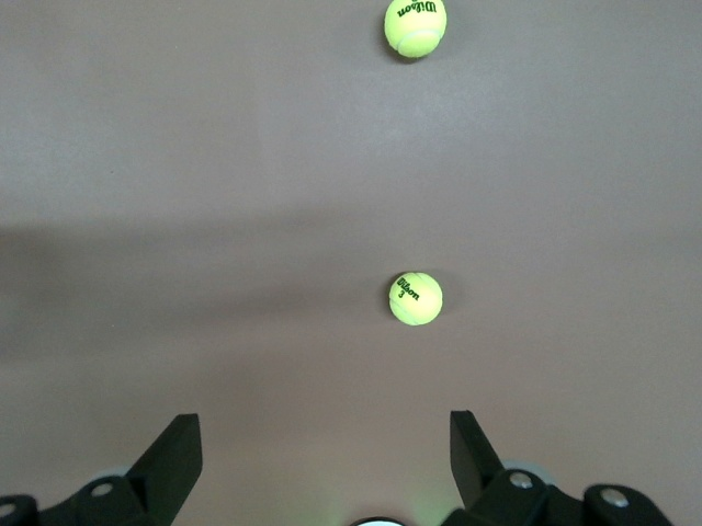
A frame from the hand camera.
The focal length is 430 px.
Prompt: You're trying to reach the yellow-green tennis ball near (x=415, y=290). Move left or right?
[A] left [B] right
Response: B

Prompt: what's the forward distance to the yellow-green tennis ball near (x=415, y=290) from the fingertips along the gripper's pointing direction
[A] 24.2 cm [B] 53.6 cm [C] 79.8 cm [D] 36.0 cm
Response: D

